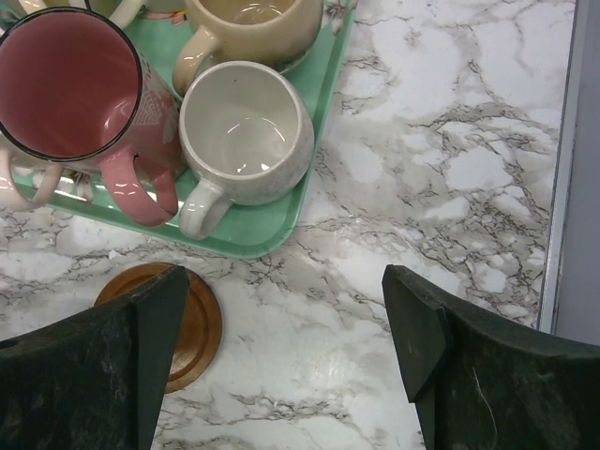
[request] Which is the more distant of the spot at pixel [136, 307] and the spot at pixel [263, 265]?
[reply] That's the spot at pixel [263, 265].
[request] Which is the more distant of the spot at pixel [561, 34] and the spot at pixel [79, 146]?
[reply] That's the spot at pixel [561, 34].
[request] Which is the more distant of the spot at pixel [87, 266] and the spot at pixel [457, 388]?
[reply] That's the spot at pixel [87, 266].
[request] Give me the depth of the spot at pixel [562, 20]. No need to be exact.
[reply] Close to 332 millimeters.
[request] Any idea how far the spot at pixel [79, 146] is from the spot at pixel [562, 20]? No need to be exact.
[reply] Just about 425 millimeters.
